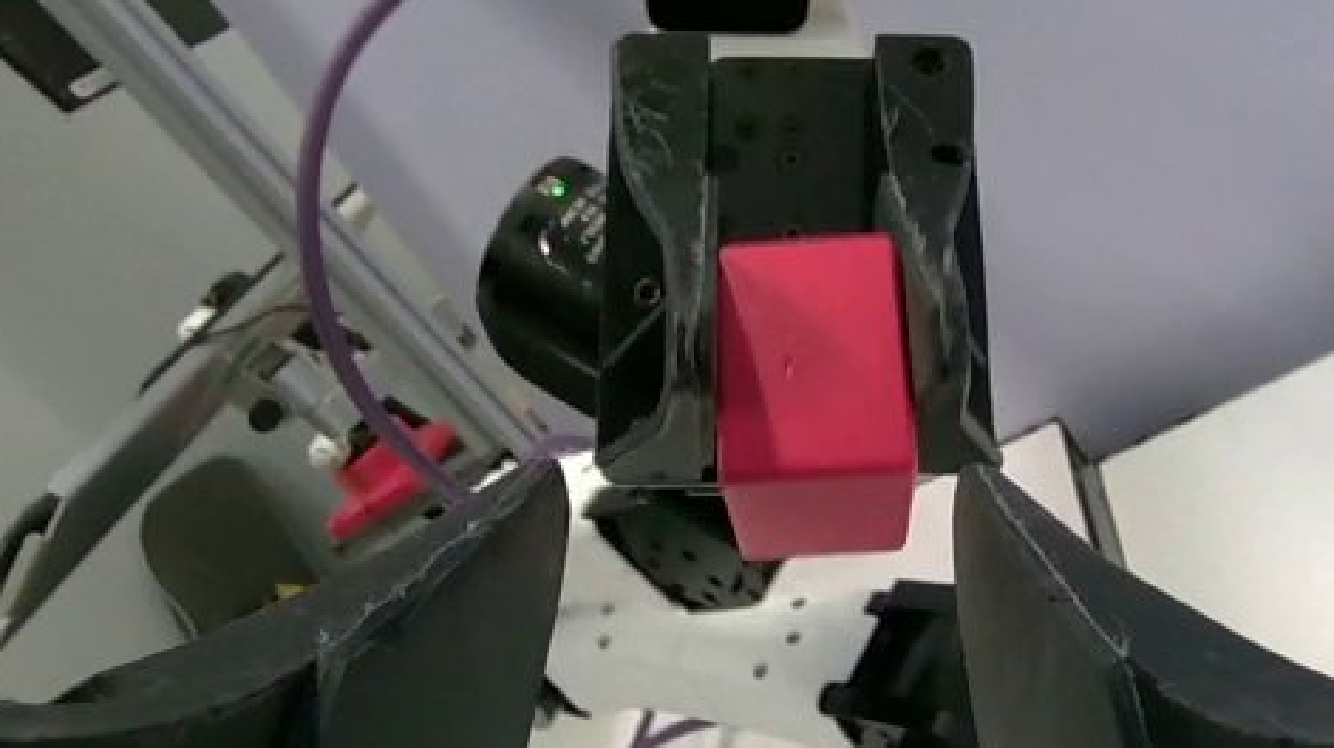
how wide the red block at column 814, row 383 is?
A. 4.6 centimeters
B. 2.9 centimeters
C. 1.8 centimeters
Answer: B
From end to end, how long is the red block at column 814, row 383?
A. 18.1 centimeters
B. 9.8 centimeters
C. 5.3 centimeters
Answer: C
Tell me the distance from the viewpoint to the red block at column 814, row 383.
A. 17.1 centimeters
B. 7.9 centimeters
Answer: A
